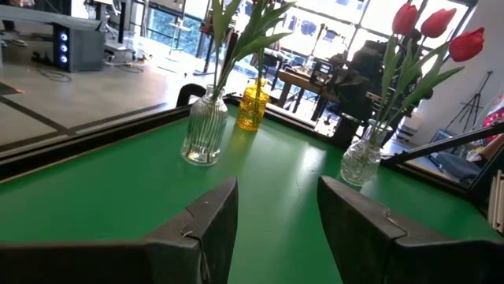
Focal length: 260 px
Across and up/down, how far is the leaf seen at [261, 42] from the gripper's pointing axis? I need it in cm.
left by 0.1, up by 6.9

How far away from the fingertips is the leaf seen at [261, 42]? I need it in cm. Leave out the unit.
32.4

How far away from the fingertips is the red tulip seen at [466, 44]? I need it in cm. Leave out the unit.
42.8

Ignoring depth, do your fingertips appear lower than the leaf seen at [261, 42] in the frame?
yes

